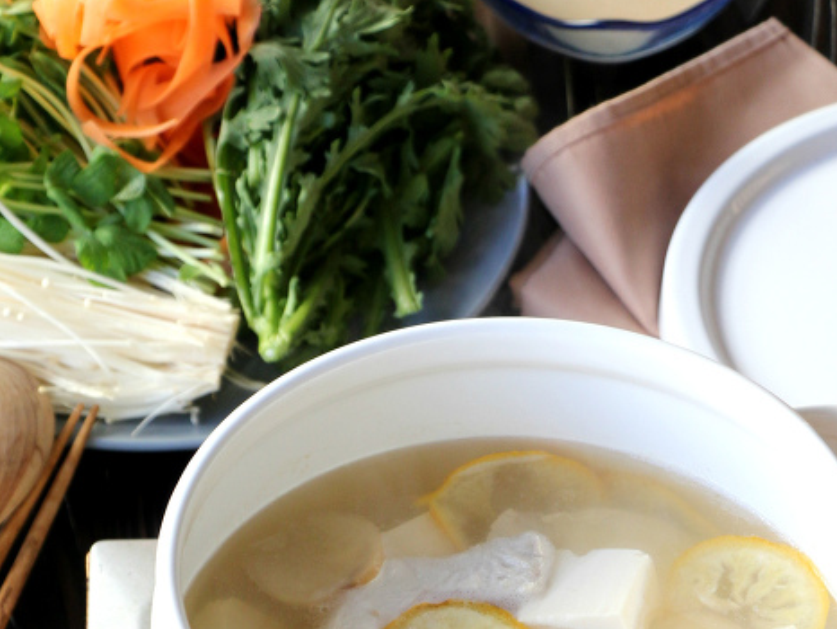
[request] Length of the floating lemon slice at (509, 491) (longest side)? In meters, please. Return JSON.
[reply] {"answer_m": 0.053}
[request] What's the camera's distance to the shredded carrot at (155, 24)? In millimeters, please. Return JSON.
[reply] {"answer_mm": 951}
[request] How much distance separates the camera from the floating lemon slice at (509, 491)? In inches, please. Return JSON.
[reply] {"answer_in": 30.7}
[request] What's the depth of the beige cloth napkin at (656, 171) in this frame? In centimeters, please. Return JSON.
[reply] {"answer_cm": 97.5}
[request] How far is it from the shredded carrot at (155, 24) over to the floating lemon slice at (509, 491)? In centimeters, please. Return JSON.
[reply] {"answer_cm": 28.1}
